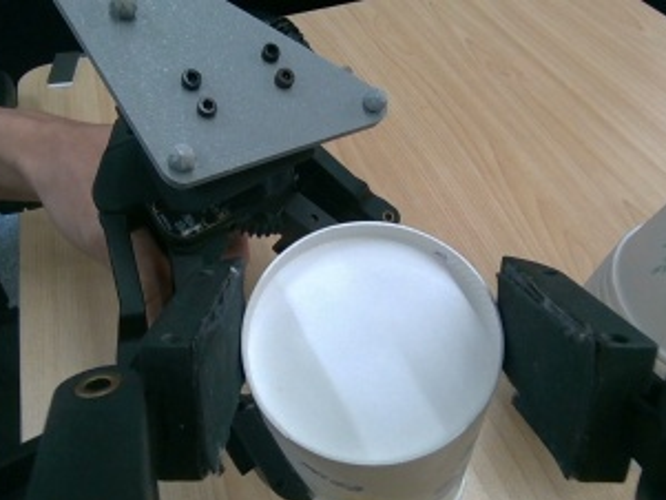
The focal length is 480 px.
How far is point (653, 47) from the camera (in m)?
0.438
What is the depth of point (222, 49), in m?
0.123
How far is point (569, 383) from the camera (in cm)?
7.6
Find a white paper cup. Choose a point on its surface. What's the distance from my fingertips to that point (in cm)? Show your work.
Where the fingertips would meet: at (366, 293), depth ≈ 11.2 cm
White paper cup: at (372, 330), depth ≈ 9.3 cm
Ahead = object depth − fingertip depth = 9.3 − 11.2 = -1.9 cm
Right of the fingertips ≈ 0.0 cm
Down from the fingertips ≈ 0.6 cm
Total distance = √(ahead² + right² + down²) = √((-1.9)² + 0.0² + 0.6²) = 2.0 cm
